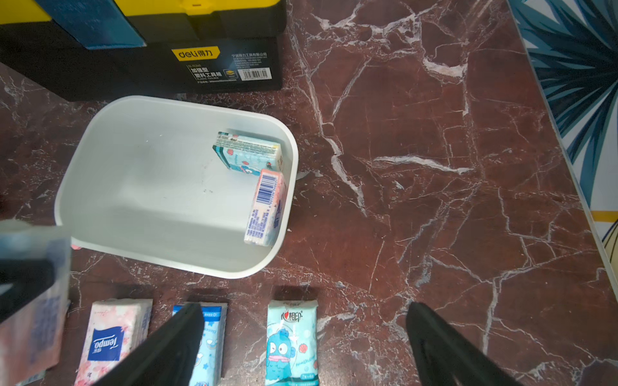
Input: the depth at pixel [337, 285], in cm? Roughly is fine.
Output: roughly 26 centimeters
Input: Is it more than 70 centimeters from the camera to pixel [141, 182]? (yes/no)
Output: no
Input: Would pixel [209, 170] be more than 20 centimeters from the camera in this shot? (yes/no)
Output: yes
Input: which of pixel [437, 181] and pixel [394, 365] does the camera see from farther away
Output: pixel [437, 181]
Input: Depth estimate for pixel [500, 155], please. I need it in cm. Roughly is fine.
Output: roughly 29 centimeters
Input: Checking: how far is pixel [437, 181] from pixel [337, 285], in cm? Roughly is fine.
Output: roughly 18 centimeters
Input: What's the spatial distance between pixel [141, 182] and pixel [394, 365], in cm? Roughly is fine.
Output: roughly 38 centimeters
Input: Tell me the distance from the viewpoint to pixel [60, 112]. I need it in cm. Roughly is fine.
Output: roughly 33 centimeters
